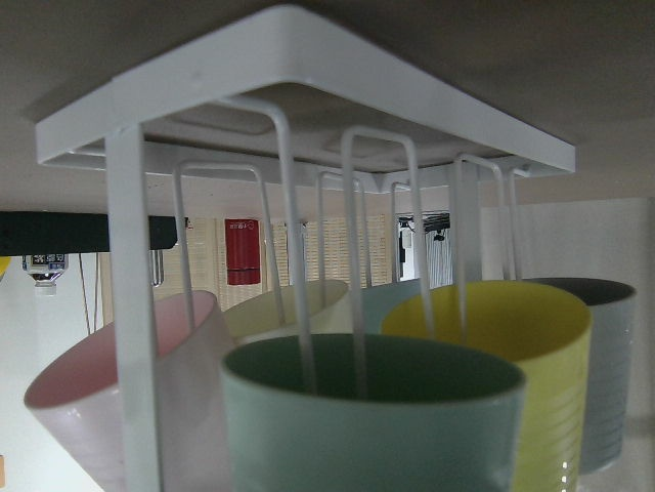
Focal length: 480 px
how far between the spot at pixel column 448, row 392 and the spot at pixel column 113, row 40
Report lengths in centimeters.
12.8 cm or so.
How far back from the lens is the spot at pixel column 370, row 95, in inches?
The depth is 4.3 in.
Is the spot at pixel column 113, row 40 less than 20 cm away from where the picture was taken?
yes
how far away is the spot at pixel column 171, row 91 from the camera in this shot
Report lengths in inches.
Looks like 4.4 in.
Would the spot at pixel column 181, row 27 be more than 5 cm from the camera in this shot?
yes
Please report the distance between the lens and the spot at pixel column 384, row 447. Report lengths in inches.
About 3.5 in.
